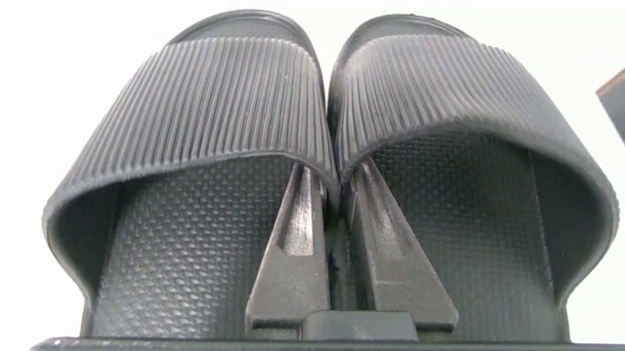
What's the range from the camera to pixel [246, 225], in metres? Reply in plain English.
The estimated depth of pixel [246, 225] from the camera is 0.113 m.
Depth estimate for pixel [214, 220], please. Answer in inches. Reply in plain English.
Pixel [214, 220] lies at roughly 4.5 in from the camera.
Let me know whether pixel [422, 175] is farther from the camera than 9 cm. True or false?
True
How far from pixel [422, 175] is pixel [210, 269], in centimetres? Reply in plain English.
The direct distance between pixel [210, 269] and pixel [422, 175] works out to 8.3 cm.
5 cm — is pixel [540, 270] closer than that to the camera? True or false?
False
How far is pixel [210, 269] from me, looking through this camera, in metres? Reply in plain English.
Pixel [210, 269] has a depth from the camera of 0.105 m.
